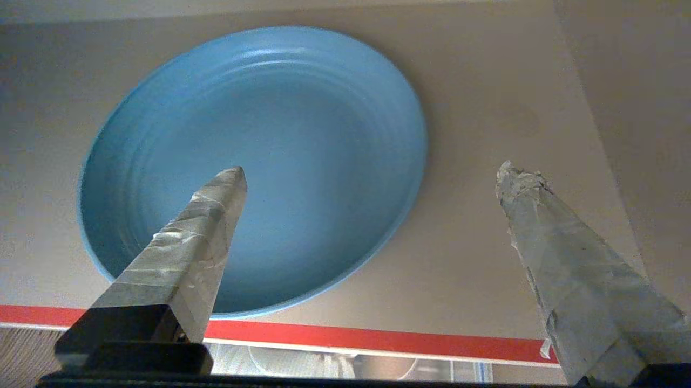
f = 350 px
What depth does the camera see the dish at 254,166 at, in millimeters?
about 227 millimeters
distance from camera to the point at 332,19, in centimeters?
about 29.3 centimeters
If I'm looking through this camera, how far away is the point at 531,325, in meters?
about 0.163 meters
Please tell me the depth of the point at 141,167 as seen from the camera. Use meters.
about 0.227 meters
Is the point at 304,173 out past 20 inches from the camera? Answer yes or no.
no
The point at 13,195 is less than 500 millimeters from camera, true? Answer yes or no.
yes
